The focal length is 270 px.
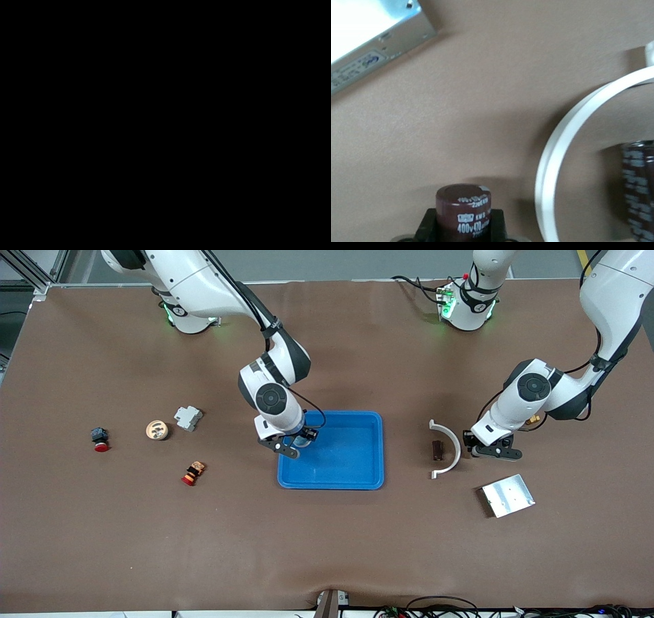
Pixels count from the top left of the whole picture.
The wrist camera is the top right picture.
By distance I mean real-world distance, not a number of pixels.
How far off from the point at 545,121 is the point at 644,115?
66 mm

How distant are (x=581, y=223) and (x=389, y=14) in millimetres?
178

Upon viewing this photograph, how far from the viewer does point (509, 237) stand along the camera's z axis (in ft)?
0.43

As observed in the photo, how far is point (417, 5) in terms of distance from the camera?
0.467 feet

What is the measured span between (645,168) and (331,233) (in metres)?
0.21

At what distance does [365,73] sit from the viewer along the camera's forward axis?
0.582 ft

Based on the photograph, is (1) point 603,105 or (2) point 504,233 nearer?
(2) point 504,233

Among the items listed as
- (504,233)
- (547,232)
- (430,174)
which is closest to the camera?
(504,233)

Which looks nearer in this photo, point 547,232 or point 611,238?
point 547,232

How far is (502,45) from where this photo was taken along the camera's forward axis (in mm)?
181

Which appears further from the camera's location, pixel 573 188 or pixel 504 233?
pixel 573 188

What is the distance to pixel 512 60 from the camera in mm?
181

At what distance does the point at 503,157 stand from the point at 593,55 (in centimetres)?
9.1

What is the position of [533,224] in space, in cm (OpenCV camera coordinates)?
(2.8, 7.2, 18.0)

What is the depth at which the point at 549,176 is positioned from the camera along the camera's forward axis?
155 mm

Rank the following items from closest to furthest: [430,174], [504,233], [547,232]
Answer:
[504,233] < [547,232] < [430,174]

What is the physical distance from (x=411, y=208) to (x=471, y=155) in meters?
0.06

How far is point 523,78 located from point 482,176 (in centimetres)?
7.2

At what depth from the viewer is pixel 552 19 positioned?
18.1 centimetres

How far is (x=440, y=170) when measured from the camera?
18.0 centimetres

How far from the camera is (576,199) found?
180 mm

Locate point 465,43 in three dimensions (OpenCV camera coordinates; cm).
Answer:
(-1.9, -5.2, 18.1)

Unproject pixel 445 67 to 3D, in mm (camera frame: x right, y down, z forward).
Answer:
(-32, -37, 181)
